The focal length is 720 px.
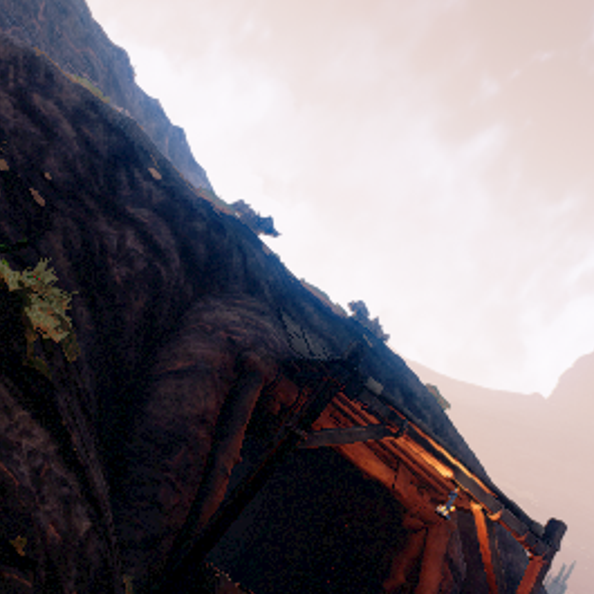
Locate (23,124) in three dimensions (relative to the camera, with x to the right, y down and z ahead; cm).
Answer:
(-512, -320, 1282)

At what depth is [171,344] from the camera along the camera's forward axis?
1175 centimetres

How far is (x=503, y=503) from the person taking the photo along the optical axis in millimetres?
11919

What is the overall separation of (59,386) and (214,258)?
7.71m

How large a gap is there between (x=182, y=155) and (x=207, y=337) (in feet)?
126

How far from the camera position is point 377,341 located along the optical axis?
59.8 ft

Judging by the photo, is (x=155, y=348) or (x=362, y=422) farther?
(x=362, y=422)

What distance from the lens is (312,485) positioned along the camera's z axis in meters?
16.8

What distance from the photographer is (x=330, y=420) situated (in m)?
12.8

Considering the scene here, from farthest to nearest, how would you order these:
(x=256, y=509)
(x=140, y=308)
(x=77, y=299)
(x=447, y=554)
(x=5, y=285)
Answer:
(x=256, y=509) > (x=447, y=554) > (x=140, y=308) > (x=77, y=299) > (x=5, y=285)

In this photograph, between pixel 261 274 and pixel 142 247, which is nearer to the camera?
pixel 142 247

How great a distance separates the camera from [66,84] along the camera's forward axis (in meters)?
14.8

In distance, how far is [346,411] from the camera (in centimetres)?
1257

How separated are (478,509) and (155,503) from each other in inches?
203

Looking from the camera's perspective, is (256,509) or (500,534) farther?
(256,509)

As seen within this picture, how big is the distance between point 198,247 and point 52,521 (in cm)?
921

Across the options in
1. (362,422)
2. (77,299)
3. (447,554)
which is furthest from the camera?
(447,554)

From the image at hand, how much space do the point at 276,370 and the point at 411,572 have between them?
487cm

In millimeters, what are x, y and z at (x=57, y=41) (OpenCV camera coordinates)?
(-12418, -13057, 35673)

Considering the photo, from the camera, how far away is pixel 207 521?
1026 cm

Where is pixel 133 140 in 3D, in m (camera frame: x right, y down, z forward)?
(-3.63, -3.40, 15.35)

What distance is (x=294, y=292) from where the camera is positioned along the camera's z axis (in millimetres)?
16707

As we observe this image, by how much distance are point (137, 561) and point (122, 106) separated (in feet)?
119
